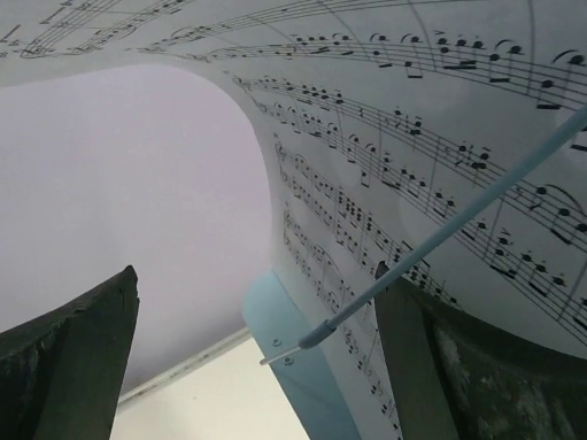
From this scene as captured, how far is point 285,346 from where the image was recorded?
0.225m

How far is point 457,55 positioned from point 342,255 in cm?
9.8

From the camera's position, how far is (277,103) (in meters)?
0.193

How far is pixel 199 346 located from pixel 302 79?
73.7 centimetres

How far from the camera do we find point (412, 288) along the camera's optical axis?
124 mm

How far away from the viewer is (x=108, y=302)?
121 millimetres

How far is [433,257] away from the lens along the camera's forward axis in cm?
13.1

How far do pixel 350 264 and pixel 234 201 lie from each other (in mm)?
558

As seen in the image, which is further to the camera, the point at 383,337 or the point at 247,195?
the point at 247,195

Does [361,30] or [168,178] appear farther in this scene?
[168,178]

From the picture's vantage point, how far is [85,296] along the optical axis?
11.8cm

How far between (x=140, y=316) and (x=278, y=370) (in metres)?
0.549

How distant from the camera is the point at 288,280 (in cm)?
24.5

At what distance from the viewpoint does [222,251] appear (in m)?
0.754

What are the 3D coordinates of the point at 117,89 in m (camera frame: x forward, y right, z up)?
(0.532, -0.211, 0.157)

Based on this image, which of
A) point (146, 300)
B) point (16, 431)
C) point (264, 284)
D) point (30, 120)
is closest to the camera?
point (16, 431)

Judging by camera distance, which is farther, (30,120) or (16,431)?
(30,120)

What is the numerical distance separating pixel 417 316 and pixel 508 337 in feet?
0.068

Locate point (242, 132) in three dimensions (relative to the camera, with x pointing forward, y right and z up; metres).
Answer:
(0.674, -0.076, 0.131)

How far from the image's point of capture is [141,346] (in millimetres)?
736

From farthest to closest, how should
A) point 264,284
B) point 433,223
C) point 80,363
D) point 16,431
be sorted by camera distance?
1. point 264,284
2. point 433,223
3. point 80,363
4. point 16,431

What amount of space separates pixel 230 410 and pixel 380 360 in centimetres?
59.6

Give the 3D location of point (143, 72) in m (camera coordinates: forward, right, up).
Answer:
(0.540, -0.183, 0.179)
